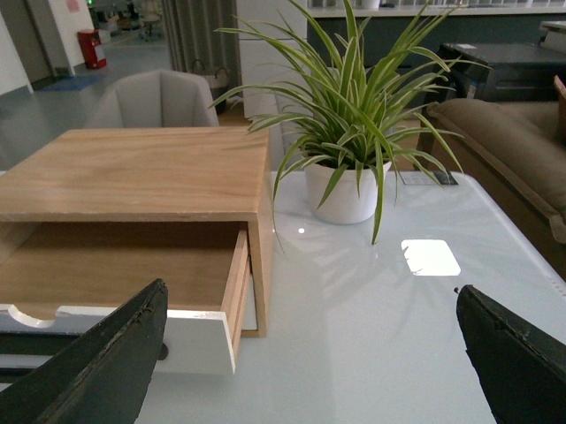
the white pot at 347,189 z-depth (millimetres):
643
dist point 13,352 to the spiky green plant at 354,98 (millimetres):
562
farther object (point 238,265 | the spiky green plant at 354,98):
spiky green plant at 354,98
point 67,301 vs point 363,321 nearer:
point 67,301
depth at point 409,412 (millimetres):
408
